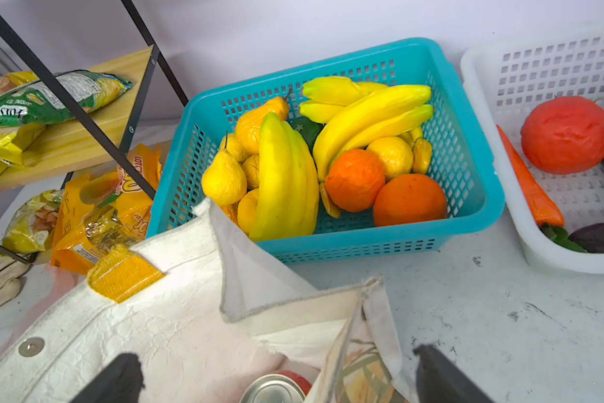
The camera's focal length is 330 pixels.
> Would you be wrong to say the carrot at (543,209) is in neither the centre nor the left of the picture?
no
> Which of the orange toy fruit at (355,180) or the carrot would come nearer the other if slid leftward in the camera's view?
the carrot
